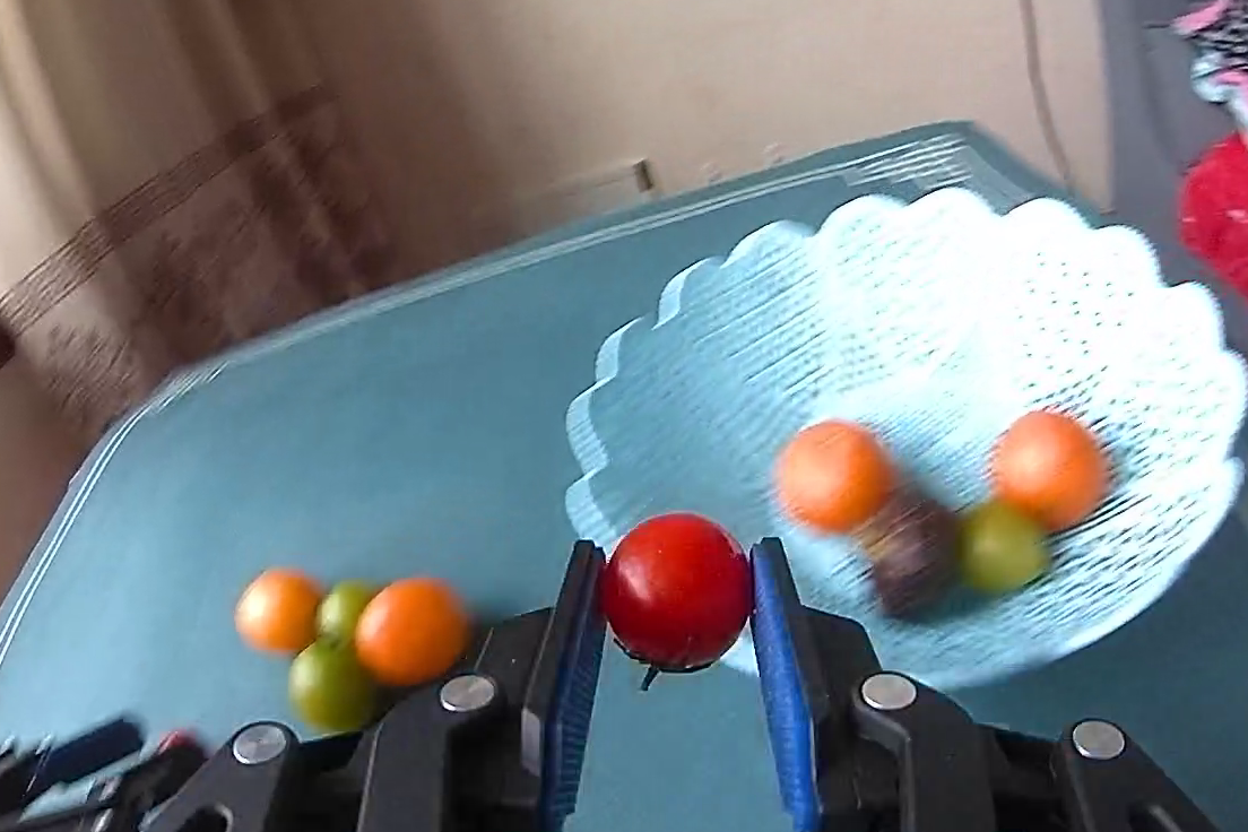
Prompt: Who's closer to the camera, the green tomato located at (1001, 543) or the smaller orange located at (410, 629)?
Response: The green tomato, it seems.

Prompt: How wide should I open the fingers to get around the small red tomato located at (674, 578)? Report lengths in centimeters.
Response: 2.5 cm wide.

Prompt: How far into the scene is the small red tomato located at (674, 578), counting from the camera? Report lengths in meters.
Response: 0.111 m.

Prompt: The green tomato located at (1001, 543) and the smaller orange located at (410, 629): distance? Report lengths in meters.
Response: Best guess: 0.193 m.

